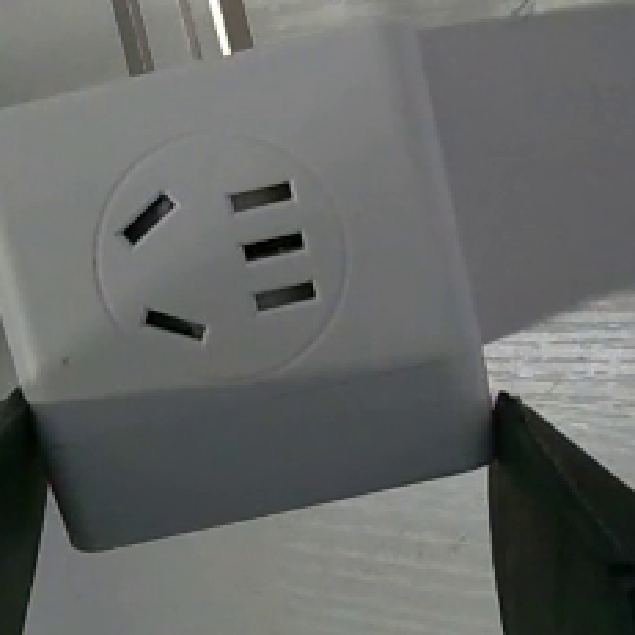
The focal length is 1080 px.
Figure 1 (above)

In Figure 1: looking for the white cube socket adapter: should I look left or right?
left
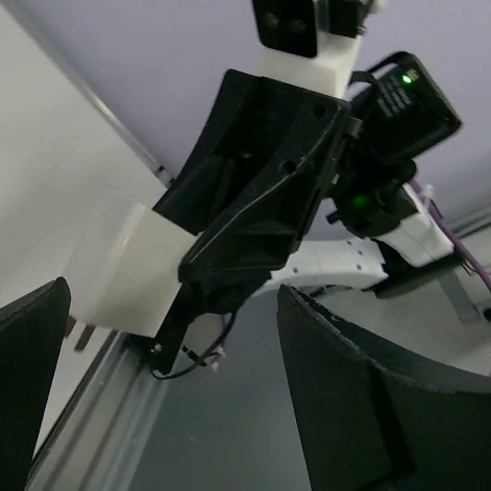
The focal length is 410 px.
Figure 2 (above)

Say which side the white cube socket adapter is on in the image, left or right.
left
